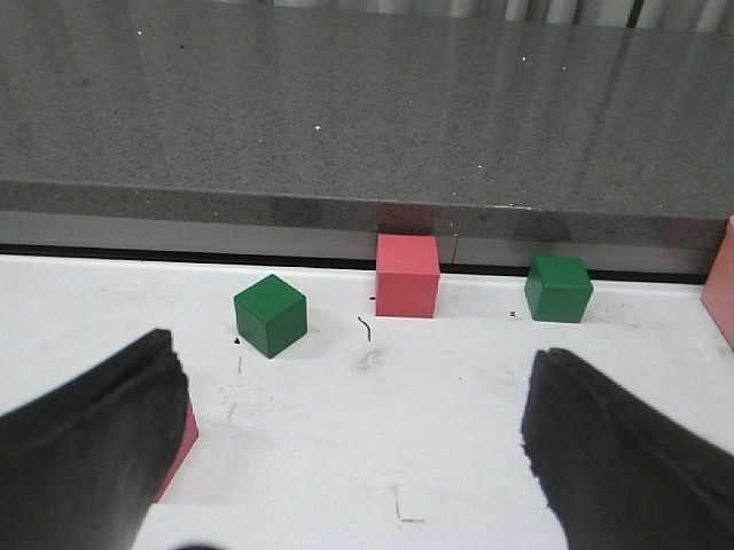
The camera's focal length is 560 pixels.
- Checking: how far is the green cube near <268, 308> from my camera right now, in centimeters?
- 50.5cm
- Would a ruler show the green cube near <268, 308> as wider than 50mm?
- yep
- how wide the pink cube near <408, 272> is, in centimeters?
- 6.0cm
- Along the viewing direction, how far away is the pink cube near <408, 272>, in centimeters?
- 53.4cm
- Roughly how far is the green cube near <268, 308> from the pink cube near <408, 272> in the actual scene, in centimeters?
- 13.5cm
